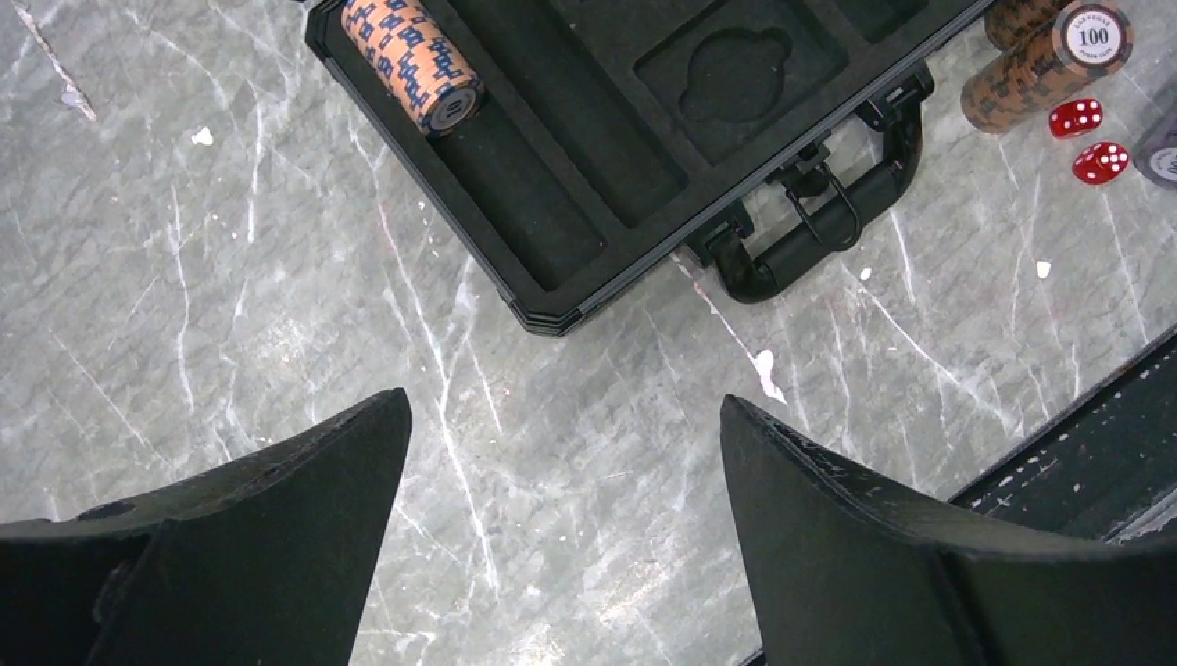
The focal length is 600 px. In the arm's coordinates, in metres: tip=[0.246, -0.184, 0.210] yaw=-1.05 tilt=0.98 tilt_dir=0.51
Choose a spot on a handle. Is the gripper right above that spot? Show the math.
Handle: pixel (819, 229)
Spot straight below the gripper: (569, 399)
Offset right in the picture ≈ 0.136 m
Offset up in the picture ≈ 0.095 m
Picture right, in the arm's axes = (cos(yaw), sin(yaw)) = (cos(-1.05), sin(-1.05)) = (0.498, -0.867)
Picture up, in the arm's axes = (-sin(yaw), cos(yaw)) = (0.867, 0.498)
Move = offset right × picture right + offset up × picture up = 0.136 × (0.498, -0.867) + 0.095 × (0.867, 0.498) = (0.150, -0.071) m
New position = tip + move = (0.246, -0.184) + (0.150, -0.071) = (0.396, -0.255) m
Length of the move = √(0.150² + (-0.071)²) = 0.166 m
Lined up (within 0.02 m)? 0.166 ≥ 0.02, so no
